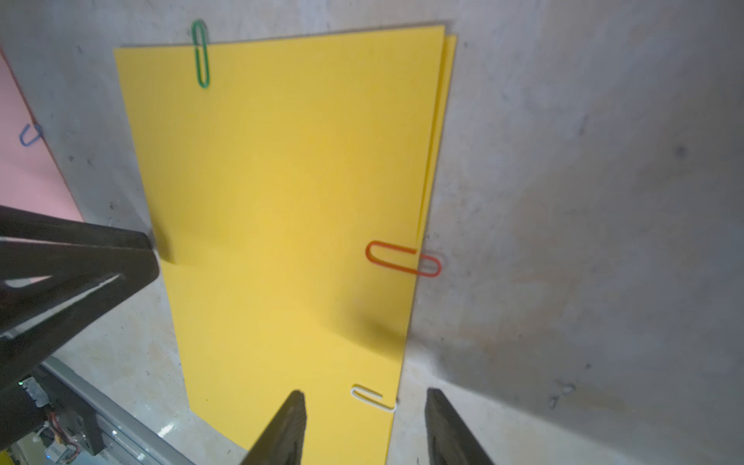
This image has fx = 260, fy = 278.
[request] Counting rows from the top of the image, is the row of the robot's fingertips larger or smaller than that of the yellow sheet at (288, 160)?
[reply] larger
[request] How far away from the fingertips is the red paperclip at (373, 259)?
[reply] approx. 0.046 m
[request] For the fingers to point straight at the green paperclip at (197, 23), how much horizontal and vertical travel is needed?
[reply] 0.065 m left and 0.114 m up
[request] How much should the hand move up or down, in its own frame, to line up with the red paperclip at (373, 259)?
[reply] 0.040 m up
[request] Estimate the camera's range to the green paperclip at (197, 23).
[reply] approx. 0.099 m
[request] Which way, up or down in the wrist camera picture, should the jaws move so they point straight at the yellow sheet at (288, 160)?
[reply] up
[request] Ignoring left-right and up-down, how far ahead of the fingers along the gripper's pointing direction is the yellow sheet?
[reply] approx. 0.041 m
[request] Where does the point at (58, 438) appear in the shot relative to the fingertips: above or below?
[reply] below
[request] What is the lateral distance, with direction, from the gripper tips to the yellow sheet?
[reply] 0.032 m left
